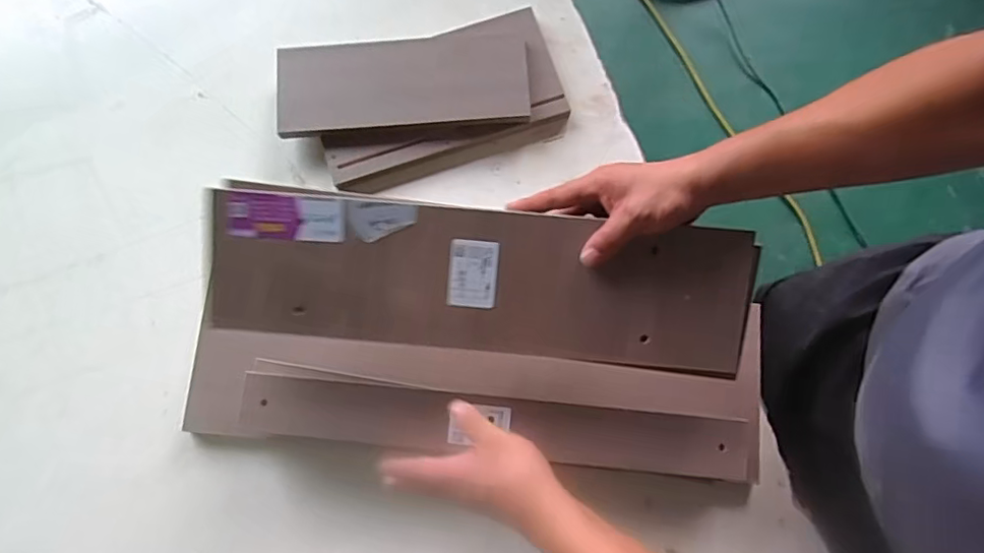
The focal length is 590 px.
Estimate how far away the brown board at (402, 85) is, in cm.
73.1
